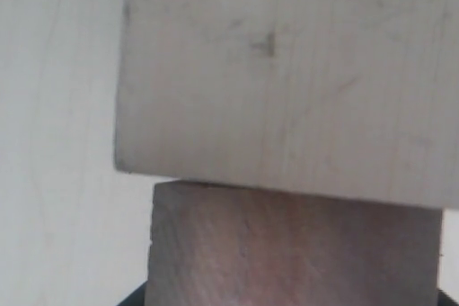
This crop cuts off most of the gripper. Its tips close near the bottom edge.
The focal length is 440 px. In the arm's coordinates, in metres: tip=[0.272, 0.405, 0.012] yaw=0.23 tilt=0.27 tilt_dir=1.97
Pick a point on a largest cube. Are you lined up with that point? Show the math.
Largest cube: pixel (340, 86)
Going straight down, the gripper lands at: (283, 302)
Offset right in the image ≈ 0.010 m
Offset up in the image ≈ 0.052 m
Image right, in the arm's axes = (cos(yaw), sin(yaw)) = (cos(0.23), sin(0.23)) = (0.974, 0.228)
Image up, in the arm's axes = (-sin(yaw), cos(yaw)) = (-0.228, 0.974)
Move = offset right × image right + offset up × image up = 0.010 × (0.974, 0.228) + 0.052 × (-0.228, 0.974) = (-0.002, 0.053) m
Target = tip + move = (0.272, 0.405) + (-0.002, 0.053) = (0.270, 0.458) m
Length of the move = √((-0.002)² + 0.053²) = 0.053 m
Lined up (within 0.02 m)? 0.053 ≥ 0.02, so no
